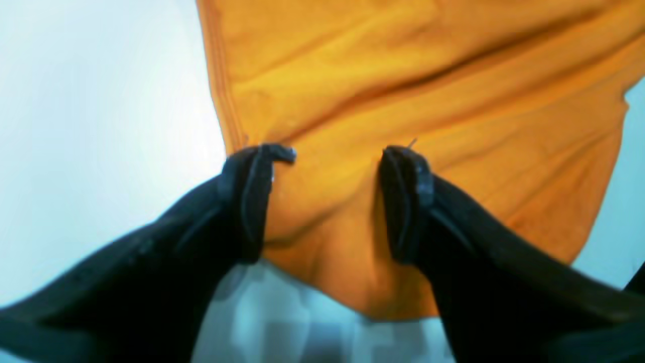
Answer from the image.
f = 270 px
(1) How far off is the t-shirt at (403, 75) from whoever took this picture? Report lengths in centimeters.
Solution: 11.6
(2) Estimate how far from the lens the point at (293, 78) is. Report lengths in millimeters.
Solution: 111
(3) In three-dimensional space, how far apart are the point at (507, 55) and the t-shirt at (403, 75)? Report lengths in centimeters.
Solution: 5.5
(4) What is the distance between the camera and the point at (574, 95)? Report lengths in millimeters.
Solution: 129
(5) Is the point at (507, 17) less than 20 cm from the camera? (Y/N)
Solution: Y
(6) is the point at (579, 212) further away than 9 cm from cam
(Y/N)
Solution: Y
